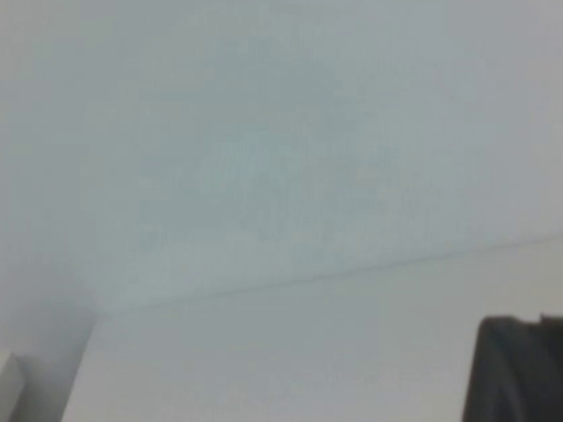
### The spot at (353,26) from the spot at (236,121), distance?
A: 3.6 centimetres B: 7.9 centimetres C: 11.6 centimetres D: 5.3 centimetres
C

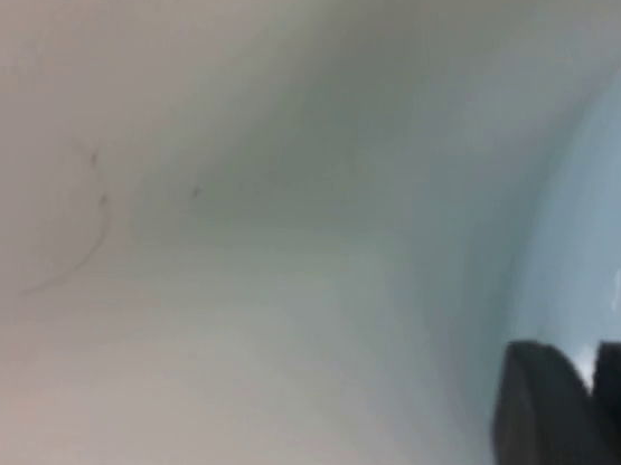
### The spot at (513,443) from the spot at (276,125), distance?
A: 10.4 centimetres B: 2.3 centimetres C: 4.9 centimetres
A

